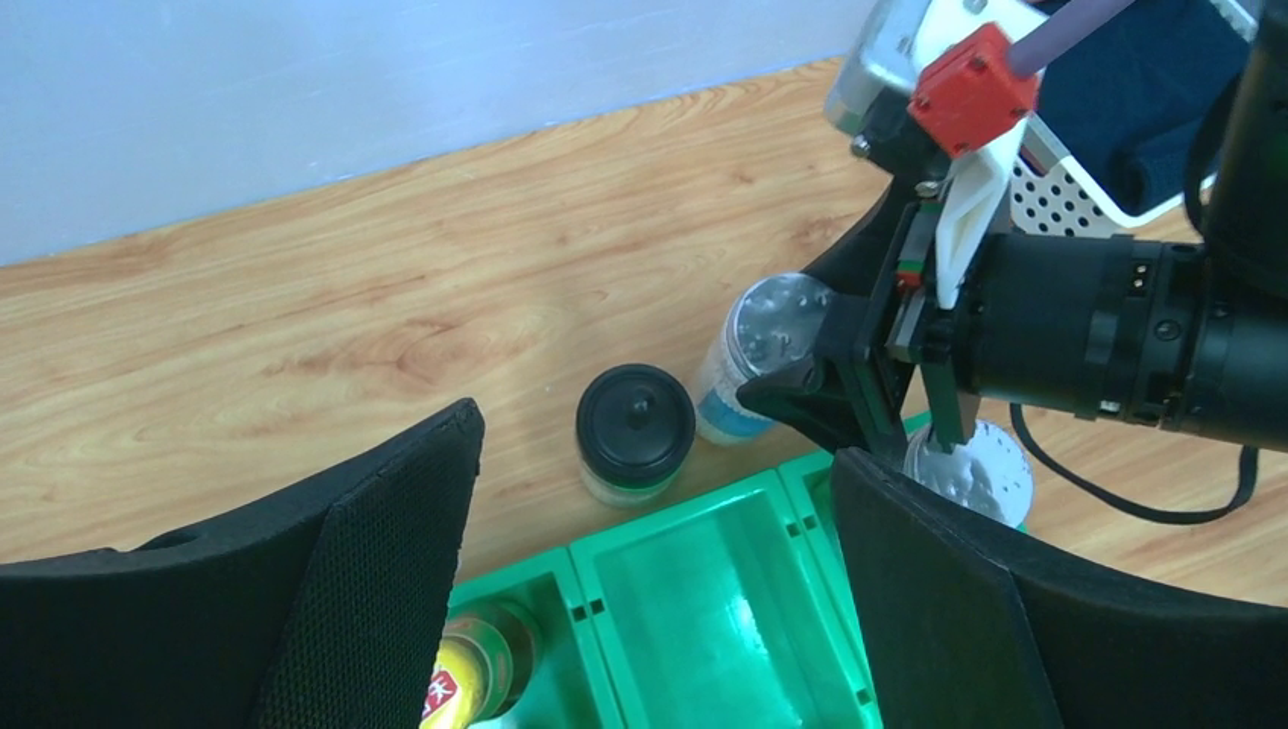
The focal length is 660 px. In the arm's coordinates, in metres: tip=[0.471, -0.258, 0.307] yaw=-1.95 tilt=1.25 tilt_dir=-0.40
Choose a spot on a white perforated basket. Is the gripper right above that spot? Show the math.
White perforated basket: pixel (1062, 205)
Spot straight below the gripper: (624, 565)
Offset right in the picture ~ 0.302 m
Offset up in the picture ~ 0.247 m
Picture right, in the arm's axes = (cos(yaw), sin(yaw)) = (cos(-1.95), sin(-1.95)) = (-0.370, -0.929)
Picture up, in the arm's axes = (-sin(yaw), cos(yaw)) = (0.929, -0.370)
Move = offset right * picture right + offset up * picture up = 0.302 * (-0.370, -0.929) + 0.247 * (0.929, -0.370) = (0.118, -0.372) m
Goal = tip + move = (0.471, -0.258) + (0.118, -0.372) = (0.589, -0.630) m
Length of the move = sqrt(0.118**2 + (-0.372)**2) = 0.390 m
Lined up (within 0.02 m)? 0.390 >= 0.02, so no
